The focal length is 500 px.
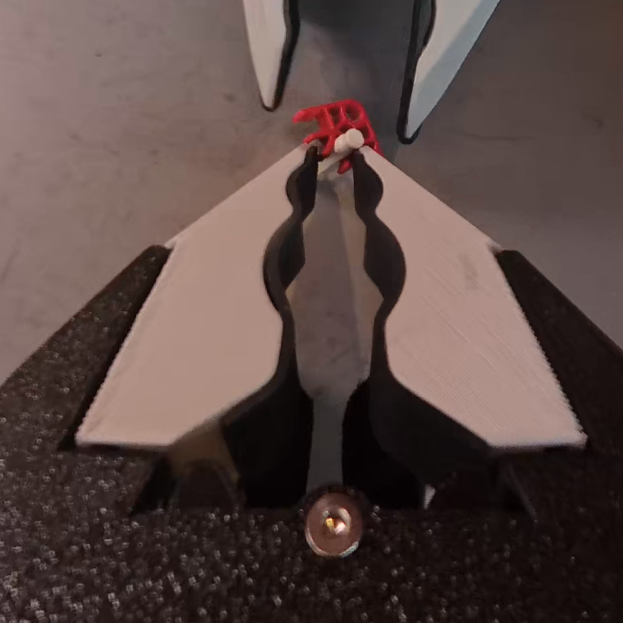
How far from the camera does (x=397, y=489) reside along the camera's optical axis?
162 mm

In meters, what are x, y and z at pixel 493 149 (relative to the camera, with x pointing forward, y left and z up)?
(0.186, -0.072, 0.065)

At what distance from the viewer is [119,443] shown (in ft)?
0.231

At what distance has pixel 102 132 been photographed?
158 mm

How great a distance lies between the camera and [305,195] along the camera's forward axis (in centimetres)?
12.2

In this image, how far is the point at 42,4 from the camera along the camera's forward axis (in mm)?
158

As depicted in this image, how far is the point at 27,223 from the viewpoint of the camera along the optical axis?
151 mm

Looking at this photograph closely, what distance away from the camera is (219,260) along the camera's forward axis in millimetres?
95

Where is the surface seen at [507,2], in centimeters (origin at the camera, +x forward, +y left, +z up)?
(19.8, -8.9, 13.9)

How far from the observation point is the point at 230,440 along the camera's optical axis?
7.2 centimetres

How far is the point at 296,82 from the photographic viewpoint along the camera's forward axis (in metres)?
0.173

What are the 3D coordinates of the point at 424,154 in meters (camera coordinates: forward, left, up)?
(0.180, -0.043, 0.060)
